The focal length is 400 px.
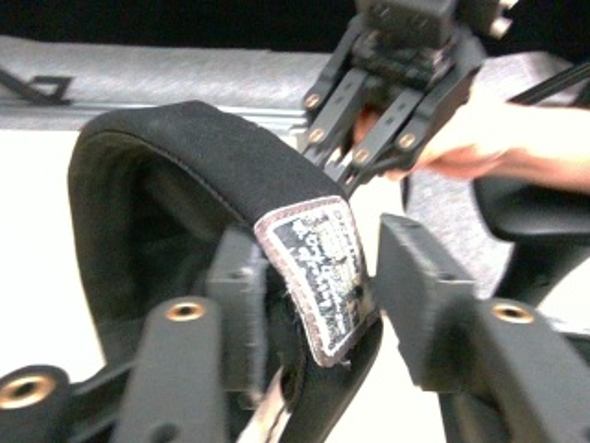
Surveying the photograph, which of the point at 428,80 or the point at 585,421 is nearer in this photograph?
the point at 585,421

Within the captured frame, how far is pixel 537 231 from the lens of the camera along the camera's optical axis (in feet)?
1.121

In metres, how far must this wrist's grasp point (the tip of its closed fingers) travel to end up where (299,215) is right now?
0.027

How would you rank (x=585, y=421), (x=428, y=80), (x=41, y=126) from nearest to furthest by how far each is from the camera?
(x=585, y=421)
(x=428, y=80)
(x=41, y=126)

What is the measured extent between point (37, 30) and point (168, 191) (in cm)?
146.3

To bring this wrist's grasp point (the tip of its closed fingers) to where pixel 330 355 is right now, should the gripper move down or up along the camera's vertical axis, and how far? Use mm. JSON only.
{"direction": "down", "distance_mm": 28}

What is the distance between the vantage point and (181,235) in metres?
0.184

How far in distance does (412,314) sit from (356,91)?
0.500 feet

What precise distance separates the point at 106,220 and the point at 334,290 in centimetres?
11.7

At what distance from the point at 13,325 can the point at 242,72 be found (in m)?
1.279

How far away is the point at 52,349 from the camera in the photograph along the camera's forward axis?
276 millimetres

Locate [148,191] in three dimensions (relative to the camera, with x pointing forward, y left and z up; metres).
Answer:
(0.169, 0.062, 0.013)

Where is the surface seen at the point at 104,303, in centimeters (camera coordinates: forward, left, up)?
(18.6, 9.0, -3.9)

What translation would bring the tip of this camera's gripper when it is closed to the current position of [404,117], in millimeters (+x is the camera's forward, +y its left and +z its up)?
(81, -46, 58)

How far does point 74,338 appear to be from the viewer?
0.281 meters

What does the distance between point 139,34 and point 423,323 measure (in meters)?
1.473

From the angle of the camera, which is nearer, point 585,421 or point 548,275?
point 585,421

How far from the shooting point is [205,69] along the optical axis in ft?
4.637

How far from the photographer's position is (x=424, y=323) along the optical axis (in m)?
0.075

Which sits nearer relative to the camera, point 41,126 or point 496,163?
point 496,163

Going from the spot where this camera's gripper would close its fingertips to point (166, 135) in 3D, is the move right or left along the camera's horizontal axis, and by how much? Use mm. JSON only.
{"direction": "left", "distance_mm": 40}

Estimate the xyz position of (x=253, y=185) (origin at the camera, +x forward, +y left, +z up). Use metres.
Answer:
(0.090, 0.009, 0.008)

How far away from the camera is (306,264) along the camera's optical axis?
0.088 metres

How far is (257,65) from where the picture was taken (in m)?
1.438

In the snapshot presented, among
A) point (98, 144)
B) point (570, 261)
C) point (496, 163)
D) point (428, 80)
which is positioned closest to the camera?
point (98, 144)

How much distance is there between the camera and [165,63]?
141.9 cm

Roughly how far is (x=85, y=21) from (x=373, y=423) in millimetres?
1441
